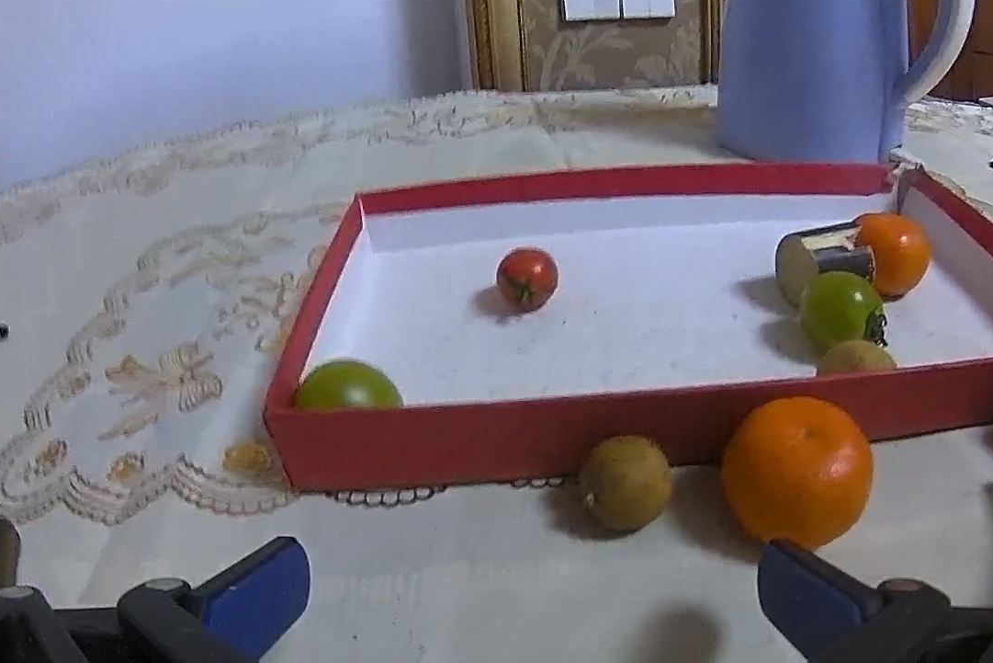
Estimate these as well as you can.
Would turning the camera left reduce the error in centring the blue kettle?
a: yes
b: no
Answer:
b
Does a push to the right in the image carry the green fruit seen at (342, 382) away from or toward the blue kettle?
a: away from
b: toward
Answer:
b
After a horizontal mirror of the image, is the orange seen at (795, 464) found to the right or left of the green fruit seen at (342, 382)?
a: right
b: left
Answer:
b
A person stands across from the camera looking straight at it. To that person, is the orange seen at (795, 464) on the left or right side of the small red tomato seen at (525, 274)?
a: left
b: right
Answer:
a
